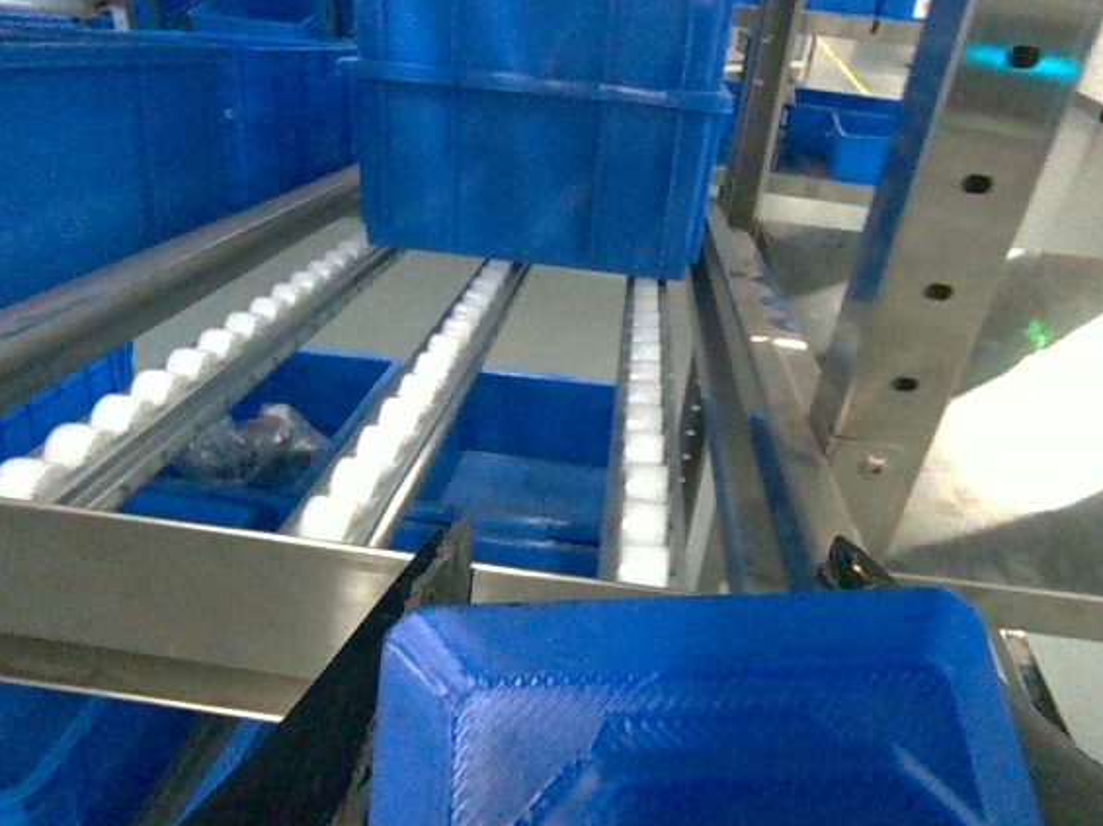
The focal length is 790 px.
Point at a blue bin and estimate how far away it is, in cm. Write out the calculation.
Pixel: (541, 69)
Edges: (361, 82), (722, 91)
Size in the image = √((722 − 361)² + (91 − 82)²) = 361 px
Actual size ≈ 31.1 cm
Depth = focal length × actual size ÷ size in the image = 790 × 31.1 ÷ 361 = 68.1 cm
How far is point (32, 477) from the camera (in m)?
0.36
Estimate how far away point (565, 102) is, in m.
0.67
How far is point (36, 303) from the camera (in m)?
0.49
